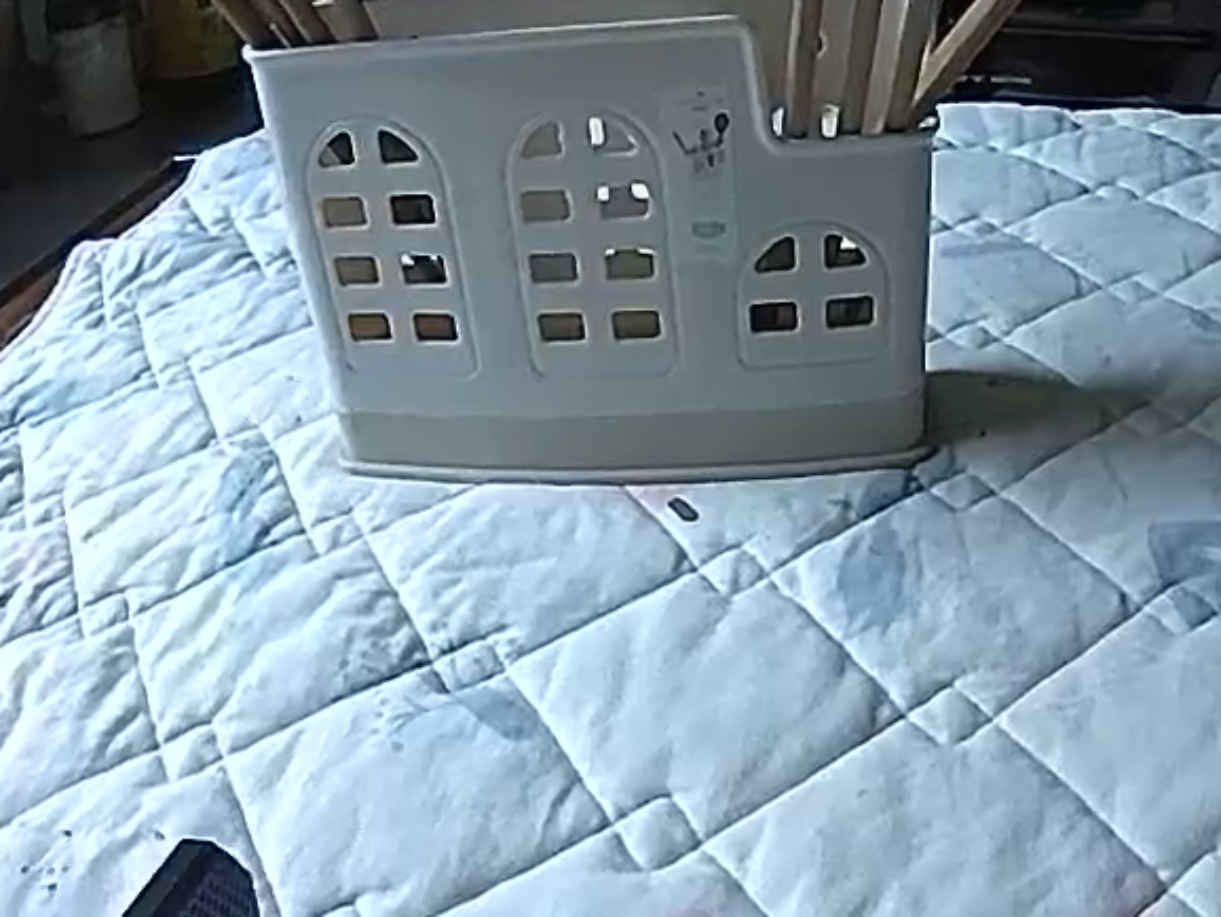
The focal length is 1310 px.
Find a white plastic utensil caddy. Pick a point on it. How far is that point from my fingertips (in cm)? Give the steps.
Where the fingertips would meet: at (761, 854), depth ~ 12.9 cm
White plastic utensil caddy: at (562, 241), depth ~ 35.9 cm
Ahead = object depth - fingertip depth = 35.9 - 12.9 = 23.0 cm
Right of the fingertips ~ -5.4 cm
Down from the fingertips ~ -10.8 cm
Straight-line distance = sqrt(ahead**2 + right**2 + down**2) = sqrt(23.0**2 + (-5.4)**2 + (-10.8)**2) = 26.0 cm
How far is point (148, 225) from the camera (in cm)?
63.6
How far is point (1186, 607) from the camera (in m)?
0.34
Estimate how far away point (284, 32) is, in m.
0.34
